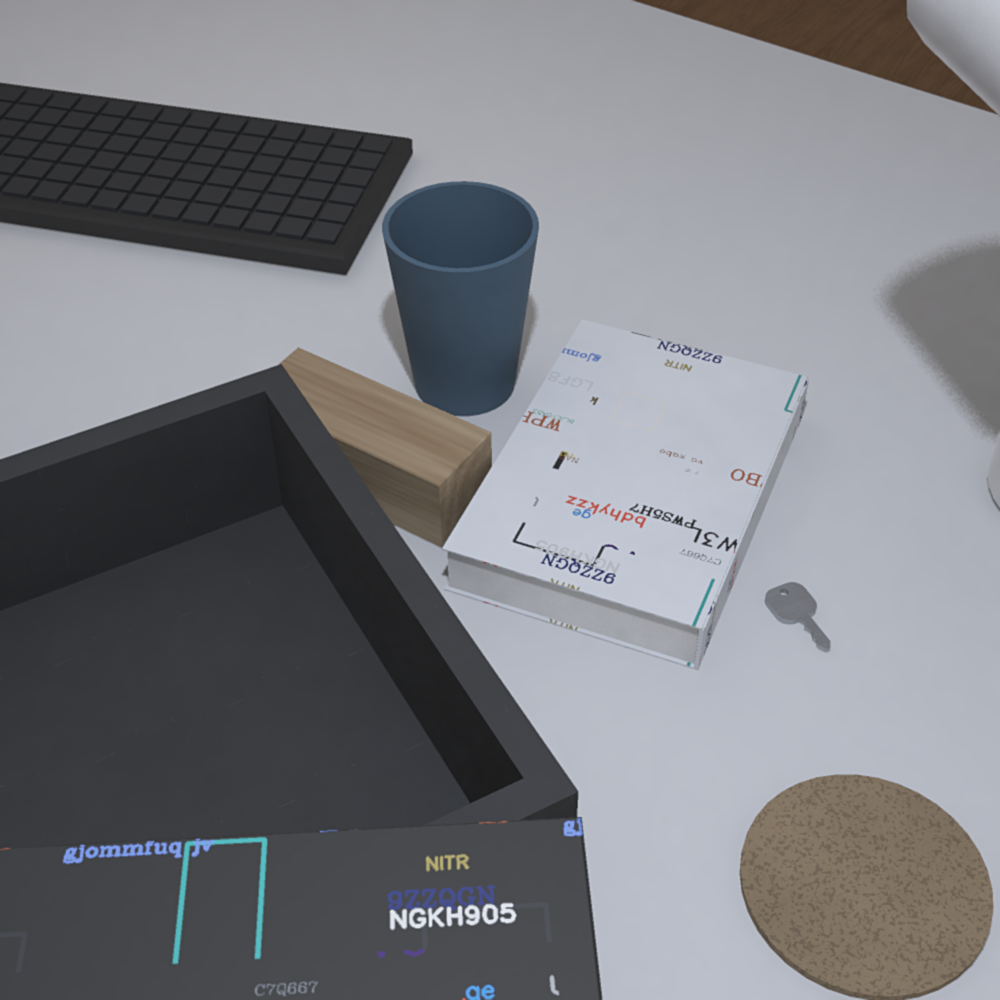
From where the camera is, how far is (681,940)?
548 mm

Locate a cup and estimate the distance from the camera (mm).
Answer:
(462,304), 691 mm

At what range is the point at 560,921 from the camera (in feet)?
1.036

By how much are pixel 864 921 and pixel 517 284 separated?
0.324 m

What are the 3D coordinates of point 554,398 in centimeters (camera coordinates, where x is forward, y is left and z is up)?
(72.0, -2.7, 4.9)

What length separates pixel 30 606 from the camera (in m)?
0.660

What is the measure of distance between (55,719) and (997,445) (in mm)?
445

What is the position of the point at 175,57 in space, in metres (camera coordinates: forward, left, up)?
(1.013, 0.223, 0.304)

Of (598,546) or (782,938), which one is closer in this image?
(782,938)

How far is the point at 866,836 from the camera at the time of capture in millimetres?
574

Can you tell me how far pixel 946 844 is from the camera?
571 mm

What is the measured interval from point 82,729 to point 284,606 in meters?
0.102

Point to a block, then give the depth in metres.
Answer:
(398,445), 0.677 metres

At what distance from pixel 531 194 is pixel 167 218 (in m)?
0.216

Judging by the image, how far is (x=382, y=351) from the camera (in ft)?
2.590

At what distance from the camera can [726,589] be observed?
65.2cm

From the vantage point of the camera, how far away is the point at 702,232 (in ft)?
2.838

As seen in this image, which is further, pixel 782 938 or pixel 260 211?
pixel 260 211

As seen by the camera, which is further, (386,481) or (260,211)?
(260,211)
